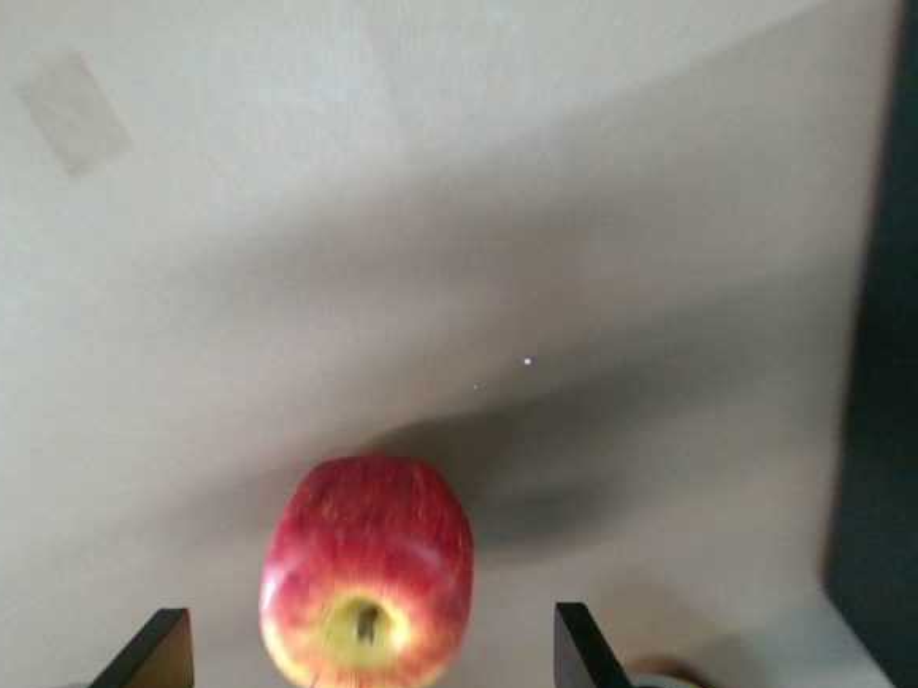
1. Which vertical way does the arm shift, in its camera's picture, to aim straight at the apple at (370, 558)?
Up
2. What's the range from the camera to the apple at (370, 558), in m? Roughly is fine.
Approximately 0.17 m
